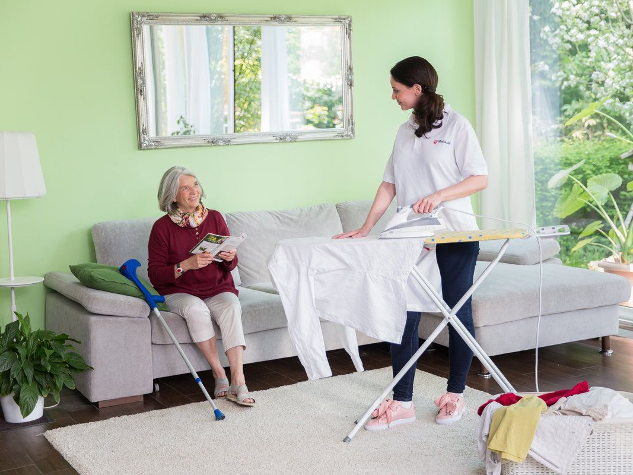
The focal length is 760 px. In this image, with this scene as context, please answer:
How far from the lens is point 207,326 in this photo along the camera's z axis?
11.1 feet

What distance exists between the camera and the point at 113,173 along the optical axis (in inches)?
164

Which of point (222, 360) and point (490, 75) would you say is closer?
point (222, 360)

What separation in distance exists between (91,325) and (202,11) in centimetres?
197

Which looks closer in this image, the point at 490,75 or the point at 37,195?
the point at 37,195

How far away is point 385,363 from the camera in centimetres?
390

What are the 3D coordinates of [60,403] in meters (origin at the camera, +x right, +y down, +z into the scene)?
(-1.14, 0.74, 3.43)

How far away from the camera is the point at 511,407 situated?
2338 millimetres

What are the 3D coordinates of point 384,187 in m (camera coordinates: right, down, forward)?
(0.27, -0.20, 3.10)

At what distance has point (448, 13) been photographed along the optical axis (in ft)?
17.0

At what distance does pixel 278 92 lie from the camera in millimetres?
4571

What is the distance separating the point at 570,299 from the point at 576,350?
0.40m

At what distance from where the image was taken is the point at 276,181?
4.65 metres

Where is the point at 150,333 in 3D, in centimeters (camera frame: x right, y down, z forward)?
(-73, 43, 341)

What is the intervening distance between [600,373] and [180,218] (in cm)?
212

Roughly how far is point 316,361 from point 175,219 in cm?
125

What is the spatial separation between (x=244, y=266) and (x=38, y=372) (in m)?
1.34

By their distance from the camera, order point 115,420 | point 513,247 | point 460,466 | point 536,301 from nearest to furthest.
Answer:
point 460,466 → point 115,420 → point 536,301 → point 513,247

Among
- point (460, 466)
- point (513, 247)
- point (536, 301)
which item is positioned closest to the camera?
point (460, 466)

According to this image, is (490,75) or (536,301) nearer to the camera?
(536,301)

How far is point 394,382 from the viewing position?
2.80m

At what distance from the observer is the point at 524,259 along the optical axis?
433 centimetres

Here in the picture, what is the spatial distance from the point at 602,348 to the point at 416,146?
5.94 ft
